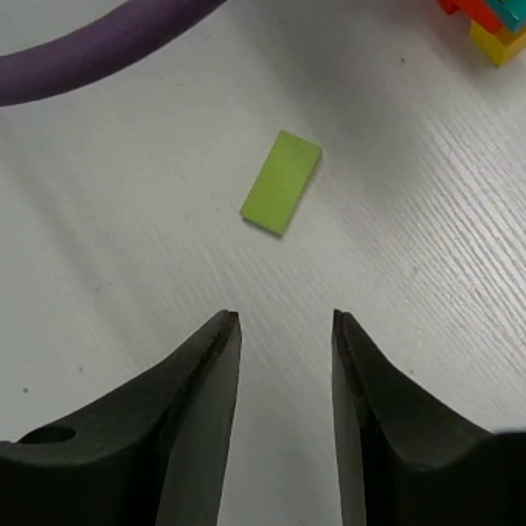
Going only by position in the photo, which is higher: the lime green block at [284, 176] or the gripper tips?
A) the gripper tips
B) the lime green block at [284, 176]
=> B) the lime green block at [284, 176]
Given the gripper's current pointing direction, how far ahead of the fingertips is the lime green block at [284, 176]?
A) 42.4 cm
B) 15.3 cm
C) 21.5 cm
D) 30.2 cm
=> B) 15.3 cm
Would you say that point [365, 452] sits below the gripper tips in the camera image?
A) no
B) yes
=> B) yes
